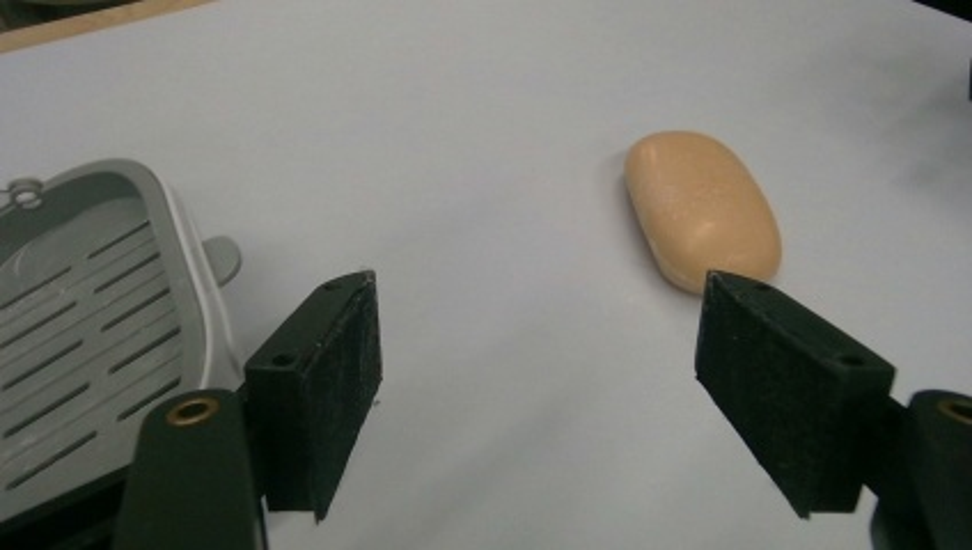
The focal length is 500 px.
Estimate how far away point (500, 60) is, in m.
0.309
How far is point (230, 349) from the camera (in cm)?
13.4
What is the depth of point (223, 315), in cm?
13.7
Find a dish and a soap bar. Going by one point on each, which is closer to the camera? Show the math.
Dish: at (92, 333), depth ≈ 15.0 cm
Soap bar: at (702, 209), depth ≈ 20.3 cm
Comparison: 15.0 < 20.3
Closer: dish
